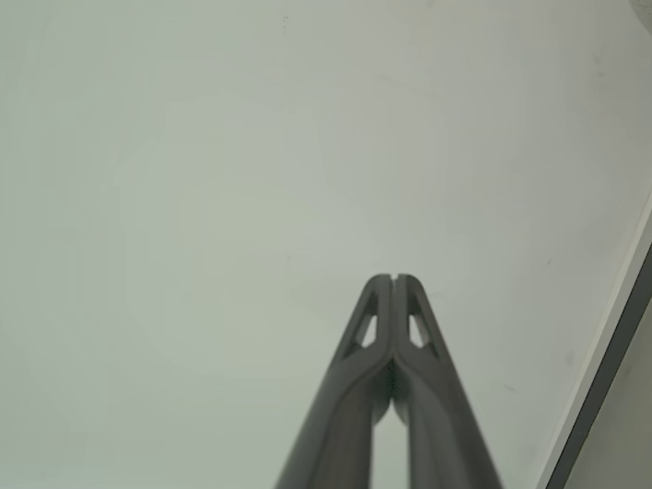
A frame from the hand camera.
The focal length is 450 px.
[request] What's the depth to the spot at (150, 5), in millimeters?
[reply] ~579 millimeters
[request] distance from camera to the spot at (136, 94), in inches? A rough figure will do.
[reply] ~25 inches
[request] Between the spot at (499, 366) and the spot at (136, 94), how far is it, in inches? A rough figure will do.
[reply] ~27 inches
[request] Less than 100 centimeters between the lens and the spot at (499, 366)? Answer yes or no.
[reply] yes
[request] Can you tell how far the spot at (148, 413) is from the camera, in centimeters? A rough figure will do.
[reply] ~88 centimeters
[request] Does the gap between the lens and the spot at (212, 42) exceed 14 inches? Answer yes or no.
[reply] yes
